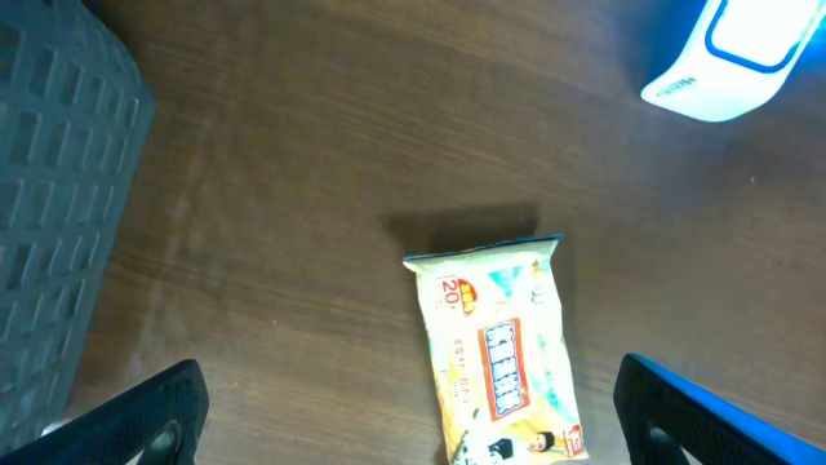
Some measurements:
With respect to the dark grid-walled bin at (75, 94), where is the packet in depth from the camera: closer or farther?
farther
Toward which side of the frame must the dark grid-walled bin at (75, 94) be moved to get to the packet? Say left or right.
right
Which direction in the image, down or up, should the dark grid-walled bin at (75, 94) be moved toward the packet?
down
